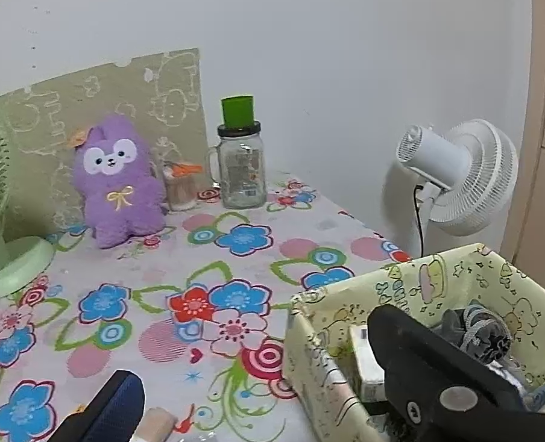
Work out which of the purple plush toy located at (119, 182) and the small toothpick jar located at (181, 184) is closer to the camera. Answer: Weighing the purple plush toy located at (119, 182) against the small toothpick jar located at (181, 184) for camera distance, the nearer is the purple plush toy.
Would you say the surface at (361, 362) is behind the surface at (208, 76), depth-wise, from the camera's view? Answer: No.
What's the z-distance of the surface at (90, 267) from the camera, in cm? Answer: The distance between the lens and the surface at (90, 267) is 51 centimeters.
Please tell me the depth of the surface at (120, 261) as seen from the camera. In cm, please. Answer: The depth of the surface at (120, 261) is 51 centimeters.
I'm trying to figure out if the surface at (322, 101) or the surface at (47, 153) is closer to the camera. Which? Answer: Of the surface at (322, 101) and the surface at (47, 153), the shallower in depth is the surface at (47, 153).
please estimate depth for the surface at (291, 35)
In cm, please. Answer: The distance between the lens and the surface at (291, 35) is 69 centimeters.
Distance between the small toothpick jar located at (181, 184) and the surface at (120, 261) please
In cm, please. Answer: A string stretched from the small toothpick jar located at (181, 184) to the surface at (120, 261) would measure 18 centimeters.
